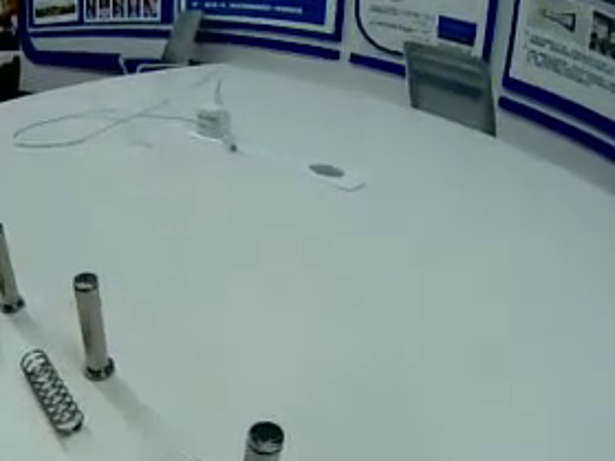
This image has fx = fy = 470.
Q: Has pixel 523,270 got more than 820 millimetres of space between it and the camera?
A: No
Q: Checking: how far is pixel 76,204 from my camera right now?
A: 384 millimetres
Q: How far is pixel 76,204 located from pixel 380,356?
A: 295 millimetres
